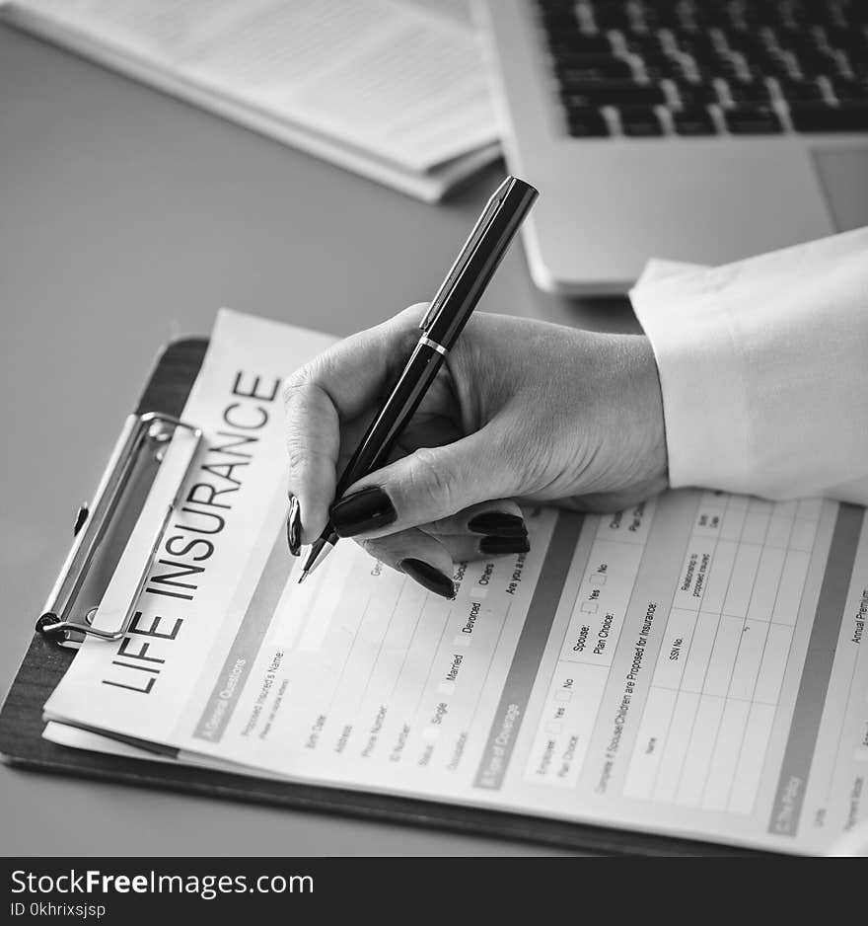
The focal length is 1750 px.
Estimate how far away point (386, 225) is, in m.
0.692
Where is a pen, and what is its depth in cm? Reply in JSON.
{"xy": [435, 340], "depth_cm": 53.9}
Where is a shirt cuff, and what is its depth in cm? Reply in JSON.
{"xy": [695, 375], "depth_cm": 57.1}
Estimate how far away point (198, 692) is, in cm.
51.6
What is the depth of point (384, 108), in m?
0.719
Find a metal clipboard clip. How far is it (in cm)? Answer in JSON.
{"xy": [102, 522], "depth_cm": 56.1}
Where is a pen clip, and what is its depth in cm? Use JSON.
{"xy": [462, 260], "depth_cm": 54.3}
